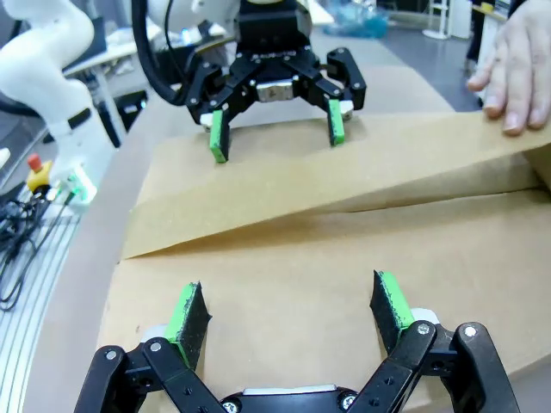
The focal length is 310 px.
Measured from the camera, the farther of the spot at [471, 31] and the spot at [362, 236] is the spot at [471, 31].
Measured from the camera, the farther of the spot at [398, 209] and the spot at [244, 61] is the spot at [244, 61].
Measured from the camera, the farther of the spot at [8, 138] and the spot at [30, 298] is the spot at [8, 138].
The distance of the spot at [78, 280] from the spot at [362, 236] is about 12.2 inches.
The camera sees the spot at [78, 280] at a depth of 12.1 inches.
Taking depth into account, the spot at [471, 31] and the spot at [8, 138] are 233.5 inches apart.
